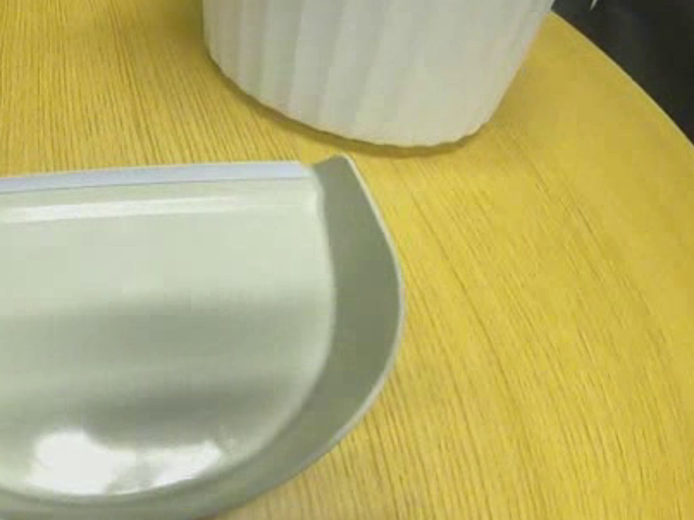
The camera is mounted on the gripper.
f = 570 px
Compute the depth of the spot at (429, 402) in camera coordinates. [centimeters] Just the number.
20.8
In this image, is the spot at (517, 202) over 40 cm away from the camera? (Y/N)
N
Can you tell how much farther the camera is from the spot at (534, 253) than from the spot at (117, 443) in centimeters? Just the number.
13.0
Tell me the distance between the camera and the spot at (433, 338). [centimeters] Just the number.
22.6
